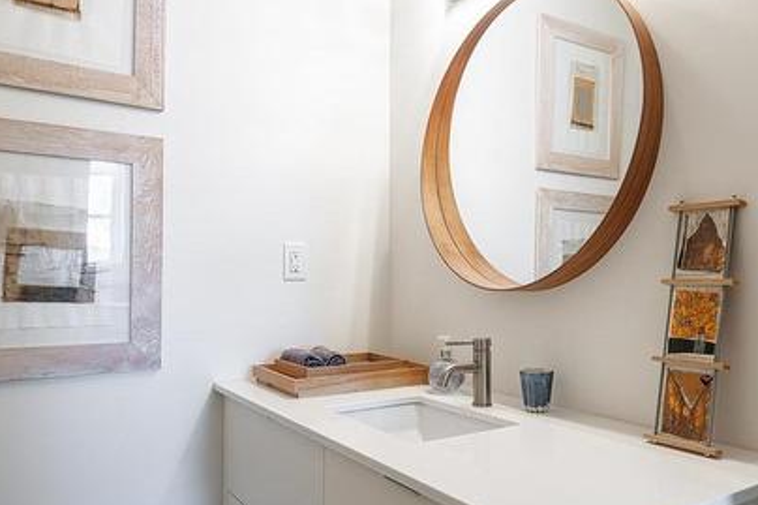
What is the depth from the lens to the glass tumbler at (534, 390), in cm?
132.3
